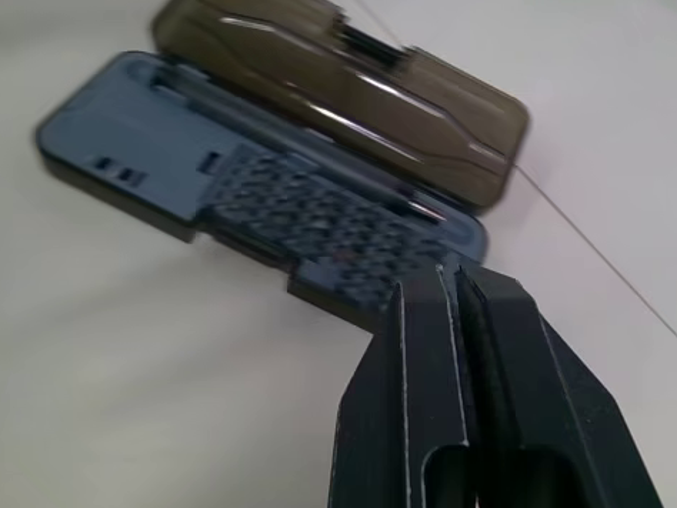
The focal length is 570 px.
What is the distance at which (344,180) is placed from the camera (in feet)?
0.89

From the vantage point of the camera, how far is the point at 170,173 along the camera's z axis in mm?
249

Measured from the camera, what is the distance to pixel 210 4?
0.908 feet

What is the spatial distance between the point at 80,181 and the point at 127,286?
0.170 ft

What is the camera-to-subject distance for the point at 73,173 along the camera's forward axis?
0.24 meters

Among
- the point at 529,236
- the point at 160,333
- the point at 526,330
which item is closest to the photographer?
the point at 526,330

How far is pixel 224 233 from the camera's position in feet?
0.81

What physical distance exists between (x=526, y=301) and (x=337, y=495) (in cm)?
3.6

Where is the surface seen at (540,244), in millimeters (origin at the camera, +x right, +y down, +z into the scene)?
(117, -5, 320)

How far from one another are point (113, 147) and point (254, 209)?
0.219 ft

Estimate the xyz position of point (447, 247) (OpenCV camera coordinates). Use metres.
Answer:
(0.052, -0.003, 0.267)

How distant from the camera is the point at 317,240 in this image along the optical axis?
0.25 metres

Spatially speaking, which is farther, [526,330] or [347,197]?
[347,197]

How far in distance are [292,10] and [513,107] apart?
0.409ft

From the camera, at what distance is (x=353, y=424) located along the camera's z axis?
0.208 ft

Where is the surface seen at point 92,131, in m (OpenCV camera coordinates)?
(-0.108, -0.054, 0.253)

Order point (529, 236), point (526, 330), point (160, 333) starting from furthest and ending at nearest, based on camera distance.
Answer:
point (529, 236)
point (160, 333)
point (526, 330)

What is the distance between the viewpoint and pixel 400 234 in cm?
26.3

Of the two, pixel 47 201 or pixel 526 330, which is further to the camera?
pixel 47 201

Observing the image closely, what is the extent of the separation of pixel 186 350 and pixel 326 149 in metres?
0.12

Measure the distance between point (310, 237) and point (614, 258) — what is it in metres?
0.20

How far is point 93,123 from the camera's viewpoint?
25.7 centimetres
